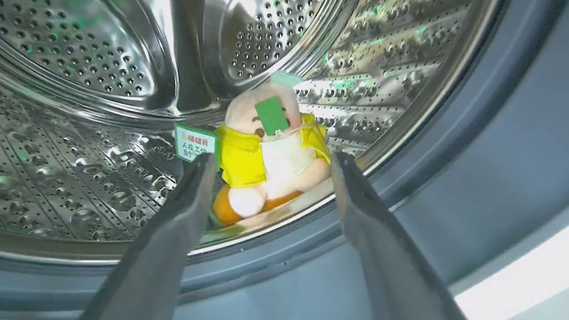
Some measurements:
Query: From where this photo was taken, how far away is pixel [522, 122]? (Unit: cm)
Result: 14.6
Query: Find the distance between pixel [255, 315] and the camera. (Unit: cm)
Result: 18.3
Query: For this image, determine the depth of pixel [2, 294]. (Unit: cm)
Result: 13.4
